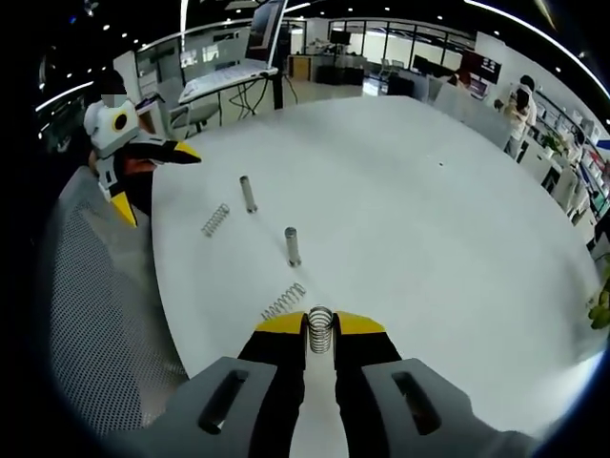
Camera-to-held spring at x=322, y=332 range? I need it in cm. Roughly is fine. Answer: 10 centimeters
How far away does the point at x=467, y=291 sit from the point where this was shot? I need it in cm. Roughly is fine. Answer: 20 centimeters
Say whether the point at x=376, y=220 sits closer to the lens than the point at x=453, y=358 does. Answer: no
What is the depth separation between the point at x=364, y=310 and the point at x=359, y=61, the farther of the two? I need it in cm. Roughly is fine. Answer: 344 centimeters
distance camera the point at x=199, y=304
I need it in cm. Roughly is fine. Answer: 19 centimeters
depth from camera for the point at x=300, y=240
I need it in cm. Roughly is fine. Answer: 26 centimeters
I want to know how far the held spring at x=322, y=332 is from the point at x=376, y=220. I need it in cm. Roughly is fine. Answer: 21 centimeters
